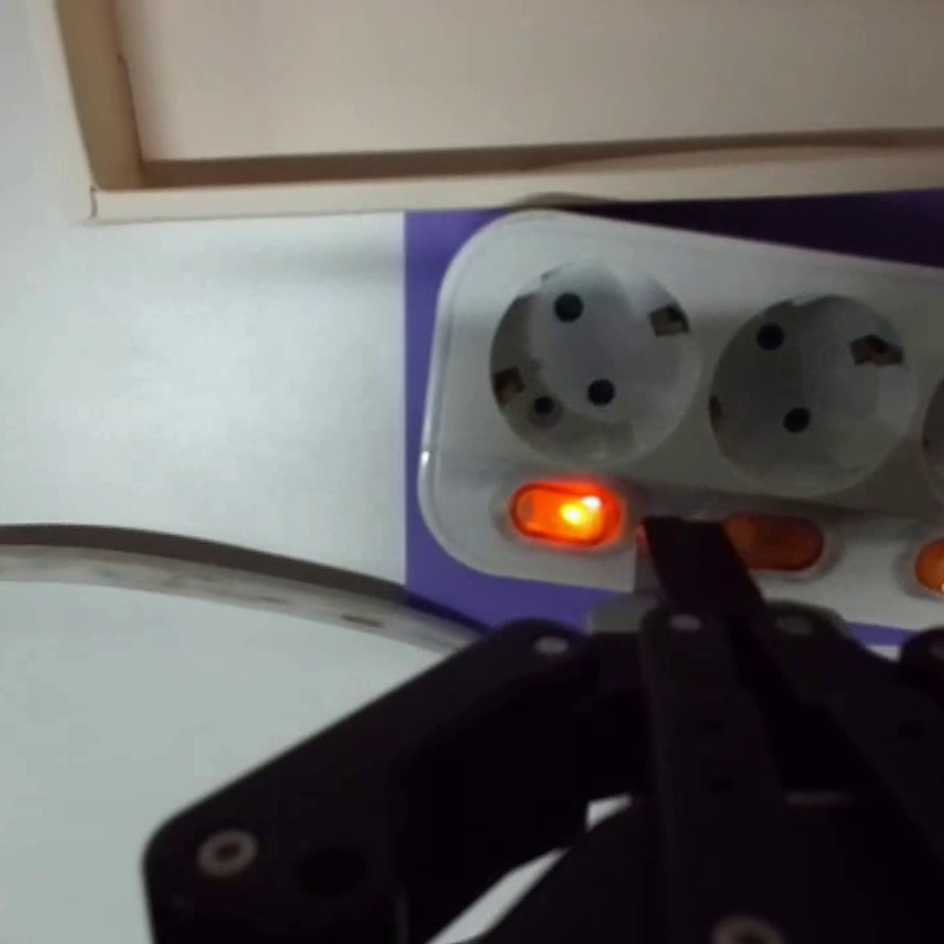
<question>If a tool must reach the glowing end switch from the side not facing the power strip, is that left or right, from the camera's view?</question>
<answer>left</answer>
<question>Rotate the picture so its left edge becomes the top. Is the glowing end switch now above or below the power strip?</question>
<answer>above</answer>
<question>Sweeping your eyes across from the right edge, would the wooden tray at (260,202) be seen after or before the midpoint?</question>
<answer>after</answer>
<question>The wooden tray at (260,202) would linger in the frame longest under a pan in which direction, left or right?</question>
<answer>left</answer>
